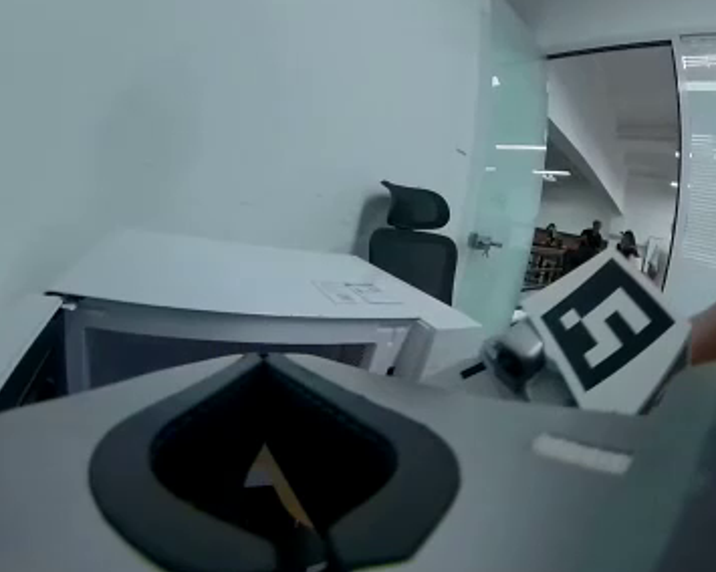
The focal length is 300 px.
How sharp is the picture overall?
Soft and somewhat blurry

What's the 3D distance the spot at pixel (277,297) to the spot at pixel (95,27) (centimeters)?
82.0 centimetres

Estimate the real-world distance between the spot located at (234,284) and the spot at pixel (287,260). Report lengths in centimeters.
15.5 centimetres

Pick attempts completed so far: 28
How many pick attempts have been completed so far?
28 pick attempts

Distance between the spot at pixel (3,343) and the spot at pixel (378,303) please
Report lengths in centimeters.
33.0 centimetres

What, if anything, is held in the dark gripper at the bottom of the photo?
No object can be clearly seen held in the gripper.

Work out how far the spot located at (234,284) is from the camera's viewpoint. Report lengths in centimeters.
29.6 centimetres

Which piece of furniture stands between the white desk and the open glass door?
A black office chair

